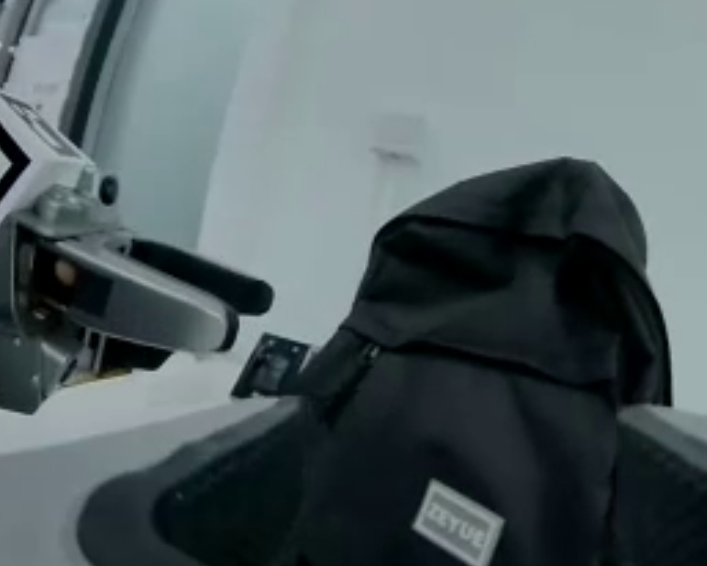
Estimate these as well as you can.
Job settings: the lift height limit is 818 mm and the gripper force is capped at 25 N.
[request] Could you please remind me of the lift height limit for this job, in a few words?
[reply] It is 818 mm.
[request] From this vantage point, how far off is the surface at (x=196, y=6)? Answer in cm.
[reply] 123.4cm
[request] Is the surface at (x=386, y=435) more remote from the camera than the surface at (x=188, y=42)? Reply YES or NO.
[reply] NO
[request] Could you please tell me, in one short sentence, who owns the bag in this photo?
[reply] I'm sorry, but the photo can't tell me who owns it.
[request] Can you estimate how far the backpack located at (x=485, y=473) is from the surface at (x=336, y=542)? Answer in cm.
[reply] 11.0cm
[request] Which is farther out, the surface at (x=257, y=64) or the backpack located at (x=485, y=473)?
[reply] the surface at (x=257, y=64)
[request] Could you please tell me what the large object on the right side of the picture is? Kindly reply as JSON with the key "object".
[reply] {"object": "black backpack"}
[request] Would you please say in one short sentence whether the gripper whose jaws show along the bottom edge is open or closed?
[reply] The gripper is open, with its jaws spread apart.
